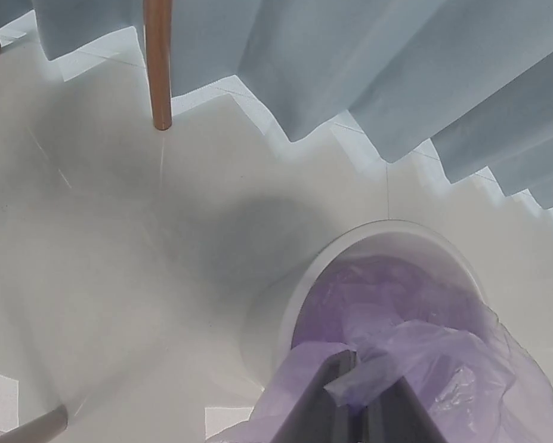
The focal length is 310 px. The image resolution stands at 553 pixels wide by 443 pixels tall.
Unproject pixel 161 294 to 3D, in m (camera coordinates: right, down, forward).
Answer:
(-0.150, 0.094, 0.399)

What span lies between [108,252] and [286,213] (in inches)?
10.16

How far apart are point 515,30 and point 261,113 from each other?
40.2 centimetres

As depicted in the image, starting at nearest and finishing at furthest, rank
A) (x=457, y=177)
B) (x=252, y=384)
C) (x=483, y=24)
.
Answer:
(x=483, y=24) → (x=252, y=384) → (x=457, y=177)

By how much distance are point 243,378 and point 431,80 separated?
0.48 meters

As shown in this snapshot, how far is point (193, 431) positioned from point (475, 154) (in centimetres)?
63.0

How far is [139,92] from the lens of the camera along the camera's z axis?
18.18 inches

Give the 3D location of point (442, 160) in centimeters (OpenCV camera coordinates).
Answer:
(33.7, -12.4, 56.2)

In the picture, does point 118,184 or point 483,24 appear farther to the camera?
point 118,184

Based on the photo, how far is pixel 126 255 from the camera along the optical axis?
15.72 inches

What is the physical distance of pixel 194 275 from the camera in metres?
0.42

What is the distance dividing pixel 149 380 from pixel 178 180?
0.27 metres

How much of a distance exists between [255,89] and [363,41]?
230mm

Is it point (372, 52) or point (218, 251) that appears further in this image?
point (218, 251)

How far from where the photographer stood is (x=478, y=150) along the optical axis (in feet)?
1.55

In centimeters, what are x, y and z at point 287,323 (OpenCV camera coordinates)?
(0.5, 6.2, 18.5)

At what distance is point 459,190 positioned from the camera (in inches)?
24.12

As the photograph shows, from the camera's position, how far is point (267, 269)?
451 mm

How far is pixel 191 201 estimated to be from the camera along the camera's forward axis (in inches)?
17.51

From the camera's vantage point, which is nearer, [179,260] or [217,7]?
[217,7]

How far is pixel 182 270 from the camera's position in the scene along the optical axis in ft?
1.36

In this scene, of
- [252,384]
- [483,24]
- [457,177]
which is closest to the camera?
[483,24]

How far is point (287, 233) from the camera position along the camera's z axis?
1.560ft
